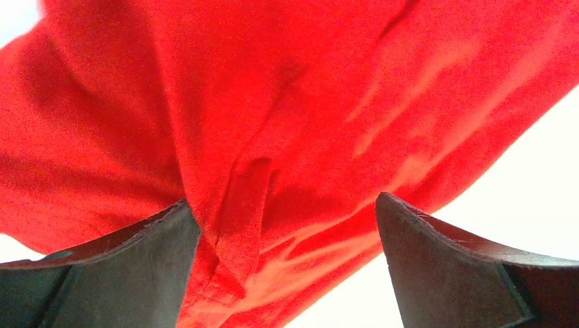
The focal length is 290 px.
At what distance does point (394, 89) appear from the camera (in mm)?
148

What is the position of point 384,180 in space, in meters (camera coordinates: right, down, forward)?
(0.052, 0.009, 0.166)

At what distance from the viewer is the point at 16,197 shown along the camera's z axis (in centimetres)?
12.7

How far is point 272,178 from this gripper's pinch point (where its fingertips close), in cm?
1.6

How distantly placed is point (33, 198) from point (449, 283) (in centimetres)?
16.5

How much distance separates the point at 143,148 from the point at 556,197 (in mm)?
301

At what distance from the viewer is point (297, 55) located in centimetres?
13.1

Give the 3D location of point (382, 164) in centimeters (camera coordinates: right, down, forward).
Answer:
(5.0, 0.0, 16.3)

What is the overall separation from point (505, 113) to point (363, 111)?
95 mm

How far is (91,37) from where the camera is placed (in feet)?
0.366

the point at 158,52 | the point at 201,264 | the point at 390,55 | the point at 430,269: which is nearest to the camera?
the point at 430,269

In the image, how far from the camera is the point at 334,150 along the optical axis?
6.09 inches

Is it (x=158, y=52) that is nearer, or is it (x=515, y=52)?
(x=158, y=52)

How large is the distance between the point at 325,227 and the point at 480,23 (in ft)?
0.439

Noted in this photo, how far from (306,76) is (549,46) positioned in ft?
0.453

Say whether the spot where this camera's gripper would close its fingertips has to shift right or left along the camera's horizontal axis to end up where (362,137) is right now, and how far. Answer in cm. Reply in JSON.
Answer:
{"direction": "right", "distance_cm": 3.9}

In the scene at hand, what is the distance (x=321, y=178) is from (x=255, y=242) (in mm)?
49

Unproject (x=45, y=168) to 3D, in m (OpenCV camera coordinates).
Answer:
(-0.107, 0.002, 0.127)

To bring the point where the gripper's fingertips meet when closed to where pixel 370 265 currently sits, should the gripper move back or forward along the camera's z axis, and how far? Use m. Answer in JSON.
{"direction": "forward", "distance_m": 0.059}

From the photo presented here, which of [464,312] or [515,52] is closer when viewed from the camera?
[464,312]

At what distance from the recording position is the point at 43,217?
5.24 inches

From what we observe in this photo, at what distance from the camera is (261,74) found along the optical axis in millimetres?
132

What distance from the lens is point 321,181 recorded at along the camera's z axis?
6.30 inches

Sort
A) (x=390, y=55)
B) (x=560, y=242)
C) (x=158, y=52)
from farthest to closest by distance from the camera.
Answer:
(x=560, y=242)
(x=390, y=55)
(x=158, y=52)

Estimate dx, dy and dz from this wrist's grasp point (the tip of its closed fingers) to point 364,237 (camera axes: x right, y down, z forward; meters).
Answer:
(0.046, 0.025, 0.027)

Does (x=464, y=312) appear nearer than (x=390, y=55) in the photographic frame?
Yes

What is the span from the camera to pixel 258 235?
0.506 ft
